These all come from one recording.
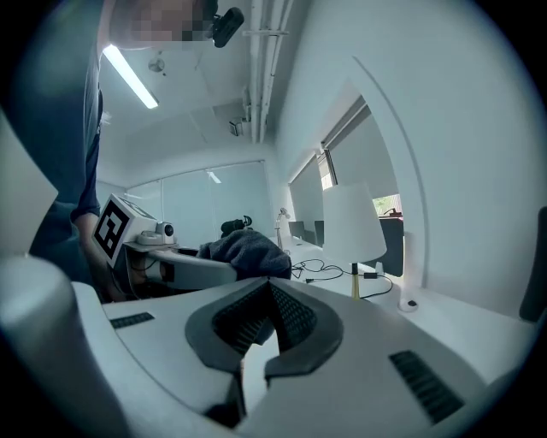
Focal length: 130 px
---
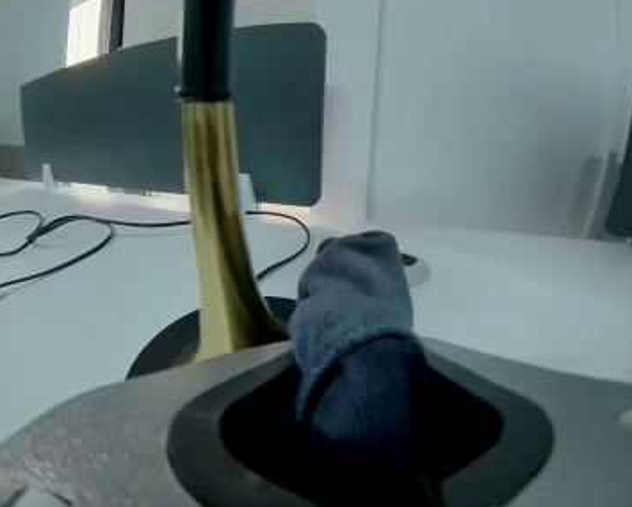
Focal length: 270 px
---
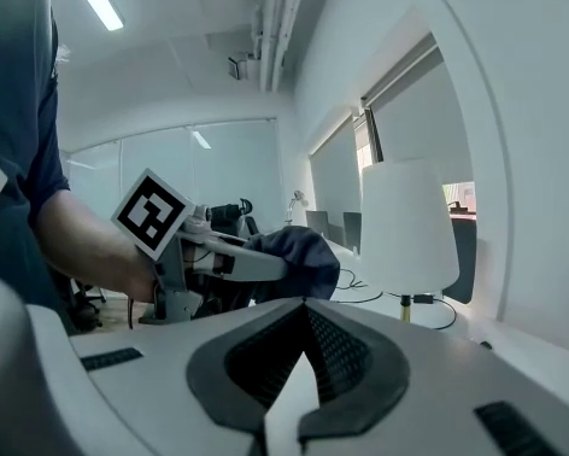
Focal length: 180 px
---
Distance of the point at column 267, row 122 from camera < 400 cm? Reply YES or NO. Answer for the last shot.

YES

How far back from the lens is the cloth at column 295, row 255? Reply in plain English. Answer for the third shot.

It's roughly 20 cm from the lens.

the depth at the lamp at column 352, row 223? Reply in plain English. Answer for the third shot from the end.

Maybe 25 cm.

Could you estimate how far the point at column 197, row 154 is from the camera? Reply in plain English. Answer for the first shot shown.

The camera is 242 cm from the point at column 197, row 154.

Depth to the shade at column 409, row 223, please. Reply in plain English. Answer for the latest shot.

Approximately 19 cm.

